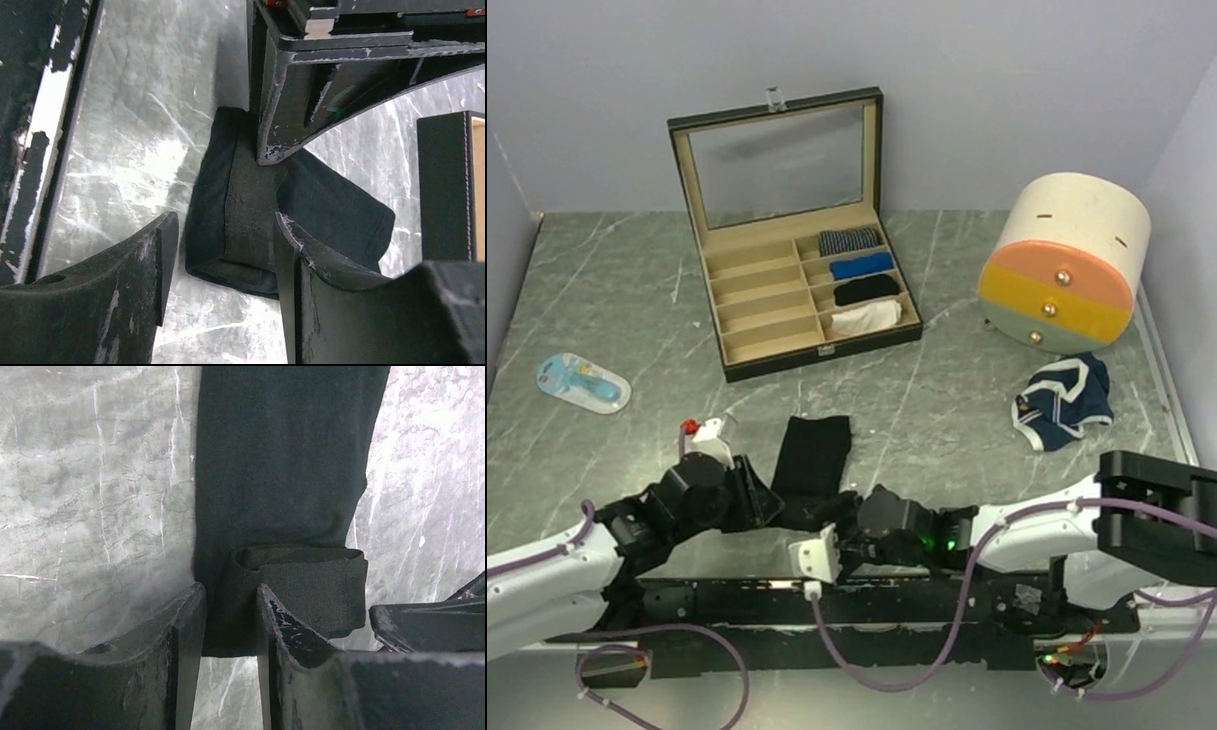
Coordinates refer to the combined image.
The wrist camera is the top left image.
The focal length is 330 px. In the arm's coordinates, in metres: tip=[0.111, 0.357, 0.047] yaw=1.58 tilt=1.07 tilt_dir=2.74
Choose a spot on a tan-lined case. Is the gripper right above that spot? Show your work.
Tan-lined case: at (445, 189)
Where the gripper would land: (193, 218)
Error right in the image ≈ 0.274 m
Error up in the image ≈ 0.021 m
Image right, in the arm's axes = (cos(yaw), sin(yaw)) = (cos(1.58), sin(1.58)) = (-0.009, 1.000)
Image up, in the arm's axes = (-sin(yaw), cos(yaw)) = (-1.000, -0.009)
Move = error right · image right + error up · image up = 0.274 · (-0.009, 1.000) + 0.021 · (-1.000, -0.009) = (-0.023, 0.274) m
Target = tip + move = (0.111, 0.357) + (-0.023, 0.274) = (0.088, 0.631) m
Distance to move = √((-0.023)² + 0.274²) = 0.275 m
Lined up (within 0.02 m)? 0.275 ≥ 0.02, so no
